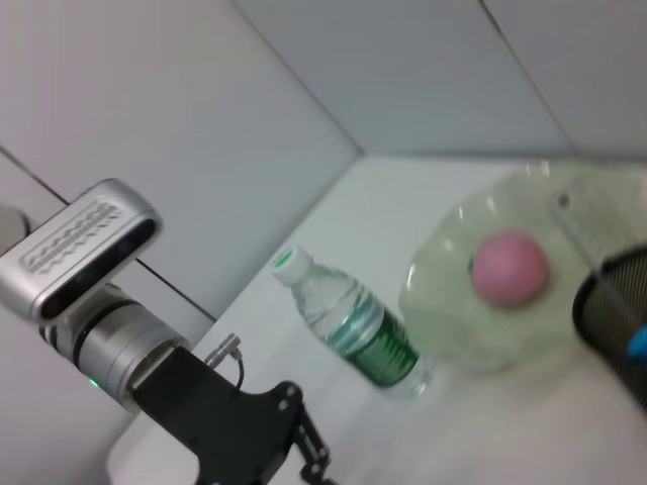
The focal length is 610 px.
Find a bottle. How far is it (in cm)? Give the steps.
Location: (349, 331)
Edge pixels: (329, 347), (374, 294)
Size in pixels = √((374 − 329)² + (347 − 294)²) = 70 px
True size ≈ 5.8 cm
Distance = focal length × true size / size in pixels = 610 × 5.8 / 70 = 50.5 cm
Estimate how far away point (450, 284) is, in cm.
57.5
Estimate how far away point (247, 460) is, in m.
0.369
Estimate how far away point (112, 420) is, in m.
0.900
